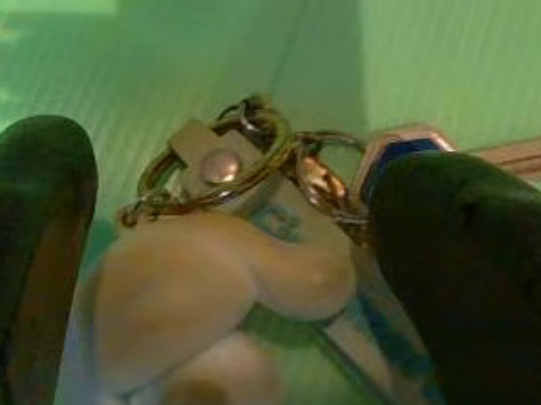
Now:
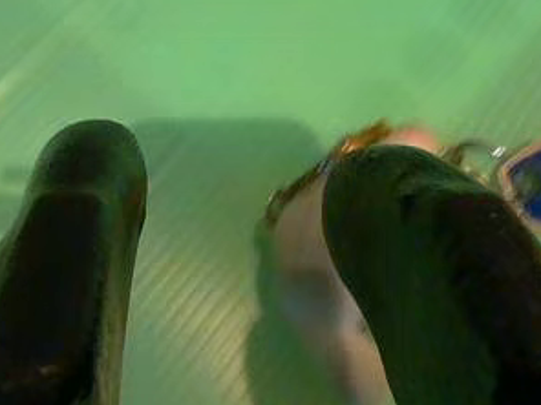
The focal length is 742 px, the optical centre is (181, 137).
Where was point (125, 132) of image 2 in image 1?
on the gripper
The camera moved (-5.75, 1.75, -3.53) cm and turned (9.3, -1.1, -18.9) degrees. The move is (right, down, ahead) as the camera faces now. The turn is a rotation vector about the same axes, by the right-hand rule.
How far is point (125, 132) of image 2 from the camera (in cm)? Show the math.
Same point in image 1: it moves with the camera, so can't triangulate
Depth by eye ~ 10.5 cm
